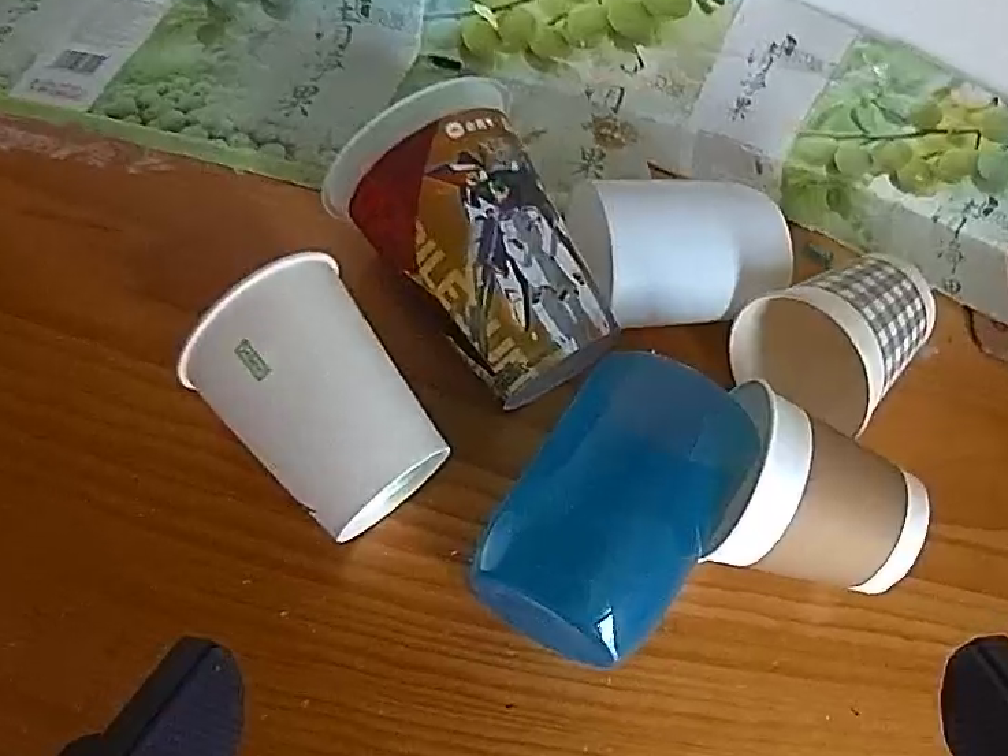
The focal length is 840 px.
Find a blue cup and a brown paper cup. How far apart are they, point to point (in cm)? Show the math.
Blue cup: pixel (594, 542), depth ≈ 27.4 cm
Brown paper cup: pixel (442, 190), depth ≈ 30.2 cm
Gap across the image ≈ 13.7 cm
Depth gap = 30.2 − 27.4 = 2.8 cm
Distance = √(gap across the image² + depth gap²) = √(13.7² + 2.8²) = 14.0 cm
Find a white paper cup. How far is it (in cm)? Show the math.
Pixel: (282, 357)
Edge pixels: (254, 455), (376, 337)
Size in the image = √((376 − 254)² + (455 − 337)²) = 170 px
Actual size ≈ 5.9 cm
Depth = focal length × actual size ÷ size in the image = 840 × 5.9 ÷ 170 = 29.2 cm
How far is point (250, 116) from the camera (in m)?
0.388
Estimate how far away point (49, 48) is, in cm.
38.0
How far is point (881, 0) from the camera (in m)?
0.351
